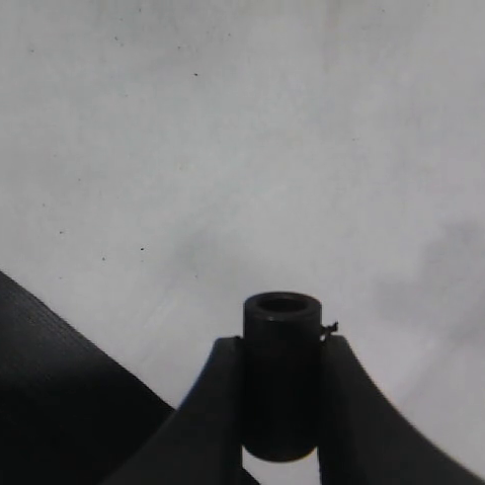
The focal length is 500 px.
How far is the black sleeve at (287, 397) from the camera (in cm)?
10.7
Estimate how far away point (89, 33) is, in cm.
30.2
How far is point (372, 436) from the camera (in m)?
0.077
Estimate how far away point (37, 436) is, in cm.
30.3
